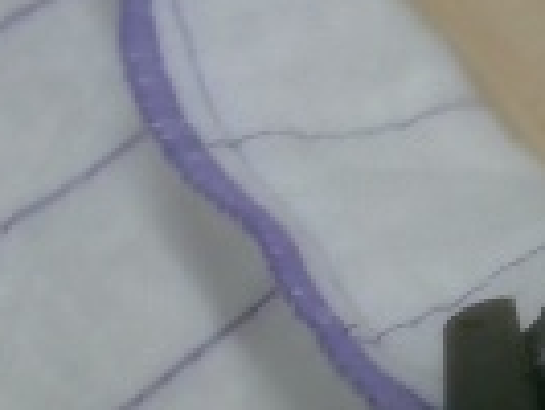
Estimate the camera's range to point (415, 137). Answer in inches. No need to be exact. 6 inches
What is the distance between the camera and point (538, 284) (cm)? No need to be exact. 13 centimeters
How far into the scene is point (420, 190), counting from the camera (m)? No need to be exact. 0.15 meters
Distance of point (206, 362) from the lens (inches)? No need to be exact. 6 inches
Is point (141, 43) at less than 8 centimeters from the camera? no
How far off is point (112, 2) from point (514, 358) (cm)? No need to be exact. 15 centimeters
